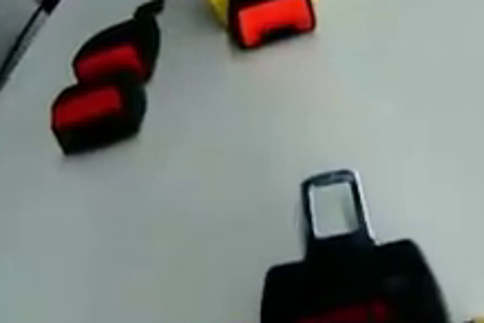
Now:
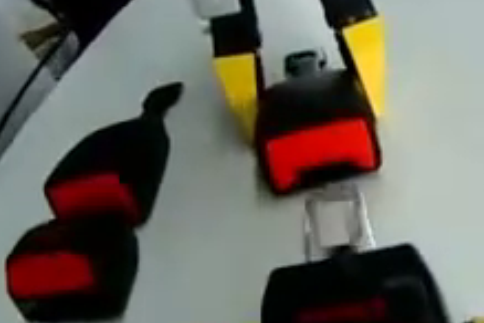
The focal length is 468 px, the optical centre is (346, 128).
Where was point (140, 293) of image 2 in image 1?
[151, 121]
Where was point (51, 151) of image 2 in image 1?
[61, 59]
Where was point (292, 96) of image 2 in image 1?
out of view
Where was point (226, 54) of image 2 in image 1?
out of view
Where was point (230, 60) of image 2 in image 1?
out of view
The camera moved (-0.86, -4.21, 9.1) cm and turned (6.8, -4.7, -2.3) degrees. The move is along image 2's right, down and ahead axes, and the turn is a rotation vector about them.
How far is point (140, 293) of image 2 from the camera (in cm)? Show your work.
Same point in image 1: (151, 121)
Lens distortion: too large to triangulate
Depth by eye ≈ 16.1 cm
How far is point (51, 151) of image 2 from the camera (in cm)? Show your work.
Same point in image 1: (61, 59)
Lens distortion: too large to triangulate
Depth by eye ≈ 28.2 cm
